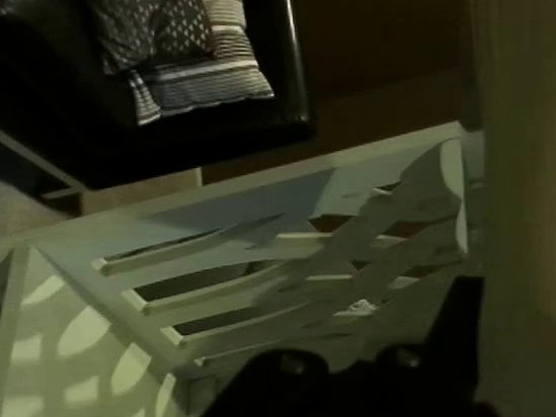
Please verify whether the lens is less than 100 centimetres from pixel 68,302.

Yes

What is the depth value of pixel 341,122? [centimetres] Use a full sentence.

The depth of pixel 341,122 is 280.5 centimetres.

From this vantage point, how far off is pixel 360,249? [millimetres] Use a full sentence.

Pixel 360,249 appears at a camera distance of 504 millimetres.

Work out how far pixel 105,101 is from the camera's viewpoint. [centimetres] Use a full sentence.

The range from the camera to pixel 105,101 is 163.1 centimetres.

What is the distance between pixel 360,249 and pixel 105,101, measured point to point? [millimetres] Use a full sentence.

Measured point to point, pixel 360,249 and pixel 105,101 are 1223 millimetres apart.

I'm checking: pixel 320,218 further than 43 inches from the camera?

No

